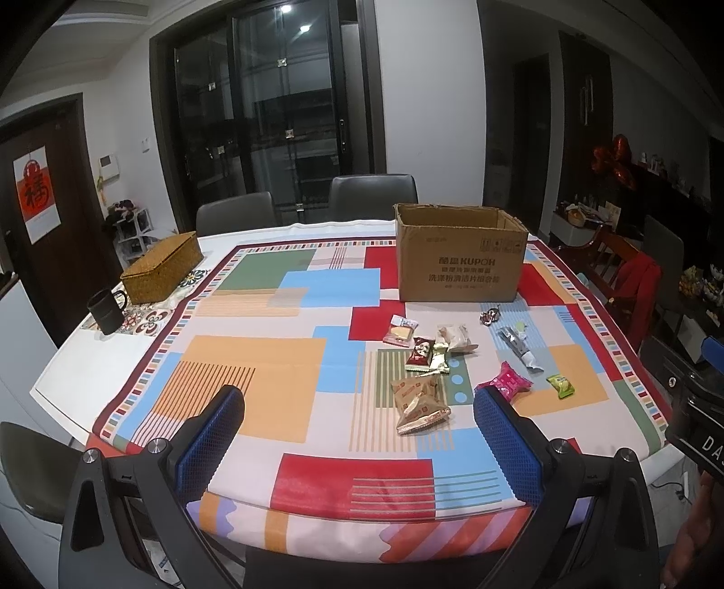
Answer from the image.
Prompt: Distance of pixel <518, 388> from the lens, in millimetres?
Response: I'd estimate 317 millimetres.

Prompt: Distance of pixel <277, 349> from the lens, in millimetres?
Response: I'd estimate 443 millimetres.

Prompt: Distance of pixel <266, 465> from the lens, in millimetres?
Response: I'd estimate 280 millimetres.

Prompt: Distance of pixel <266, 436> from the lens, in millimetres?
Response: I'd estimate 314 millimetres.

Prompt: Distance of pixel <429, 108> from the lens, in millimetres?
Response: I'd estimate 1212 millimetres.

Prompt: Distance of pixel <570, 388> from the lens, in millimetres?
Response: I'd estimate 310 millimetres.

